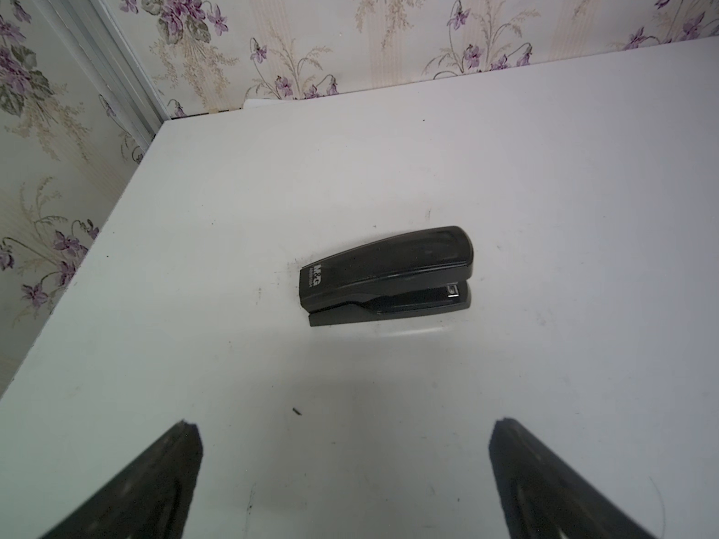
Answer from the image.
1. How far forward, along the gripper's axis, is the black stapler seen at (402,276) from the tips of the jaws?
85 millimeters
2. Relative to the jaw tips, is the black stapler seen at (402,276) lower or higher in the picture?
Higher
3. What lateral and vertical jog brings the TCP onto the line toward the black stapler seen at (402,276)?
Right by 31 millimeters, then up by 4 millimeters
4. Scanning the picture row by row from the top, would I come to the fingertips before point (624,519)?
Yes
